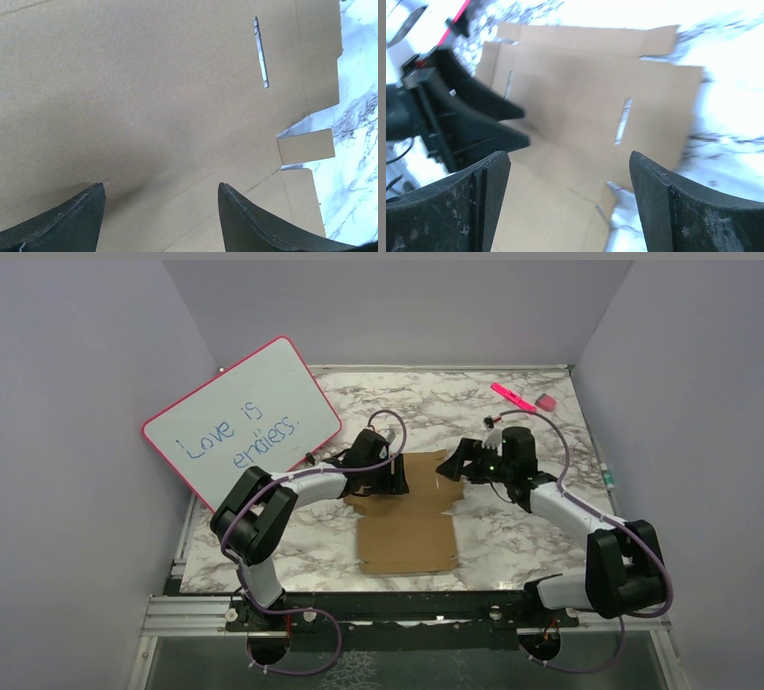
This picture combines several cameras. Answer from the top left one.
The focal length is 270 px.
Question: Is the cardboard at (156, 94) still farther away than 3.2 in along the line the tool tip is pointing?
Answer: no

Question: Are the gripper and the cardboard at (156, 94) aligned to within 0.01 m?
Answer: no

